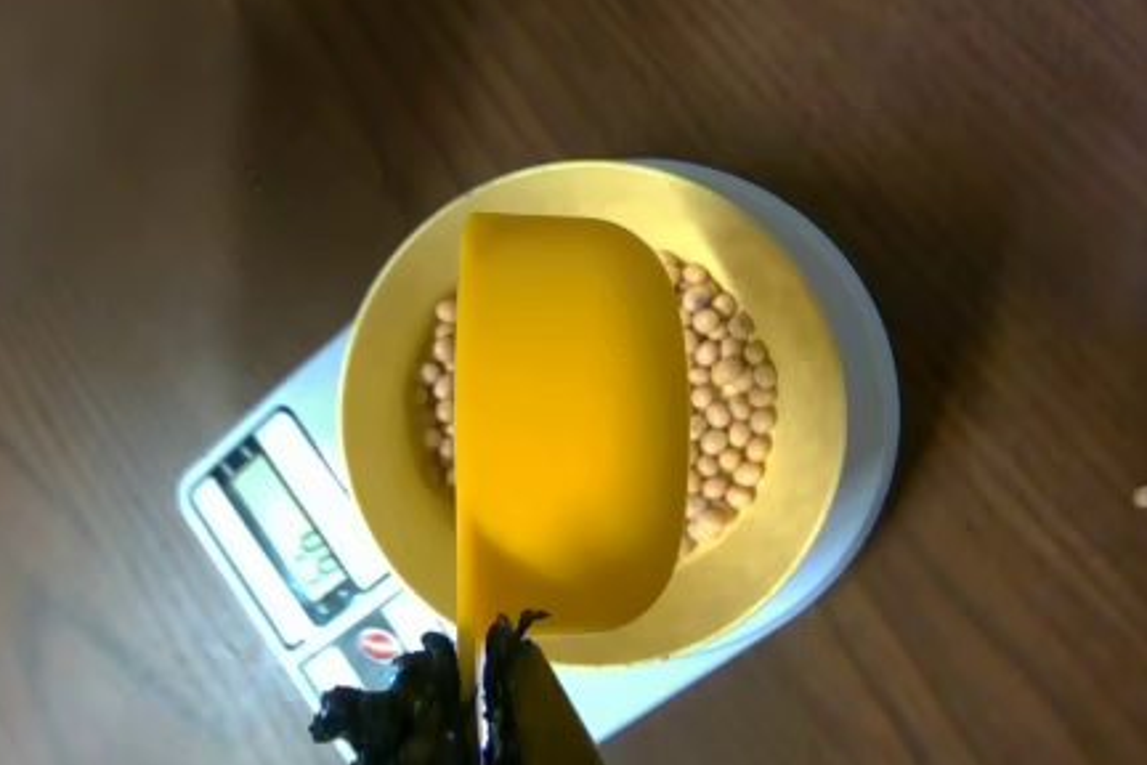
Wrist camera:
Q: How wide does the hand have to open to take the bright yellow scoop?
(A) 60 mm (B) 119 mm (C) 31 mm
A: C
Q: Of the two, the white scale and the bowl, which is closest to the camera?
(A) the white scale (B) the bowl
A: B
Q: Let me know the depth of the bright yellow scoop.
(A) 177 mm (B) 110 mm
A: B
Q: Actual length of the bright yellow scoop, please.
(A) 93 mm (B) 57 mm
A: B
